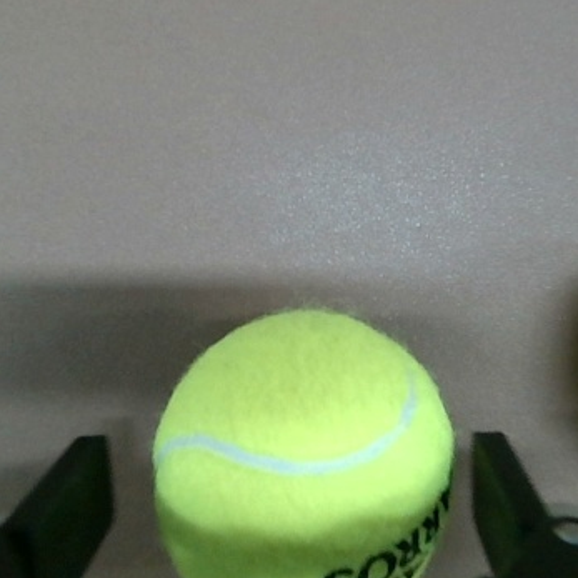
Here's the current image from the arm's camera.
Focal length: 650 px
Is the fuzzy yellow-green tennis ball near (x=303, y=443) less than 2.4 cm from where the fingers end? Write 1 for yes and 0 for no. 0
